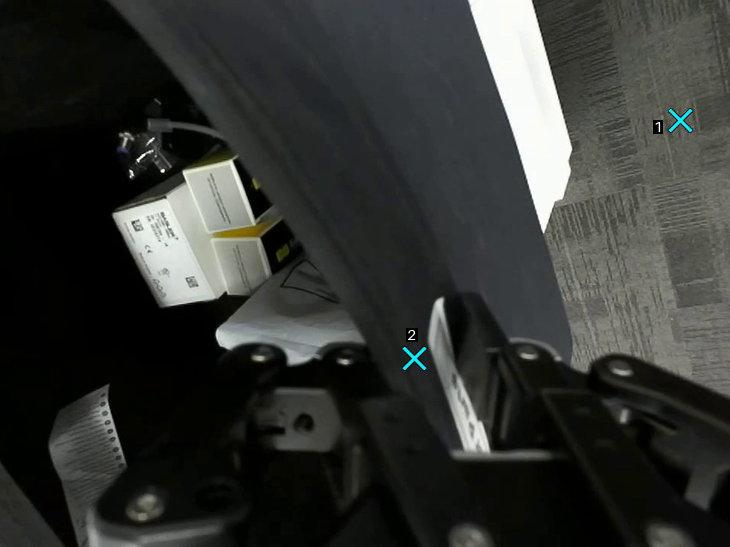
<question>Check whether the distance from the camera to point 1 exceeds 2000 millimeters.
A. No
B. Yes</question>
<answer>A. No</answer>
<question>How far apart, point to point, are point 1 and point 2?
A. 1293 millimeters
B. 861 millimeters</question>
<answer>A. 1293 millimeters</answer>
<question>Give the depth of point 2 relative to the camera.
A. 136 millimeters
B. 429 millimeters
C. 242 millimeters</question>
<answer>A. 136 millimeters</answer>
